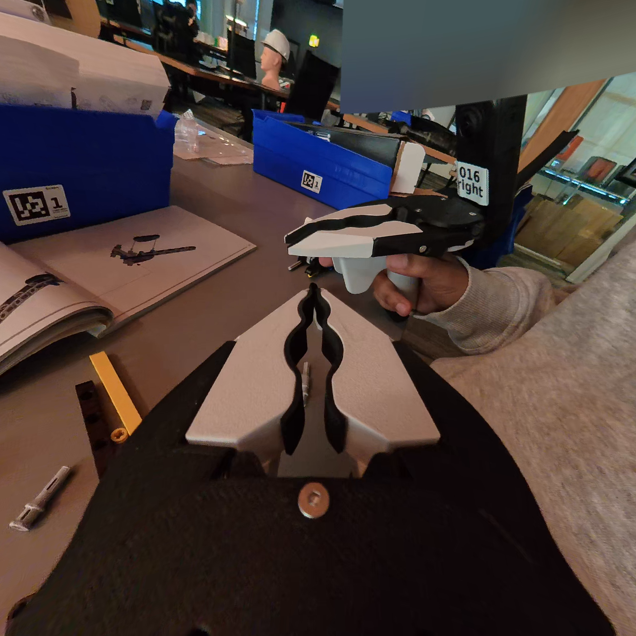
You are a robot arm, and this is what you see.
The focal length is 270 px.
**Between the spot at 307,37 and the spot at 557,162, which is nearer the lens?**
The spot at 557,162

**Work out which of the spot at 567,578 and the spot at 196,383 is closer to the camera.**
The spot at 567,578

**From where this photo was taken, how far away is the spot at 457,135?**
Around 206 mm

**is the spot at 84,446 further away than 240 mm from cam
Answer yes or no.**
No

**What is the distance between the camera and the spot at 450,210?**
Around 222 mm

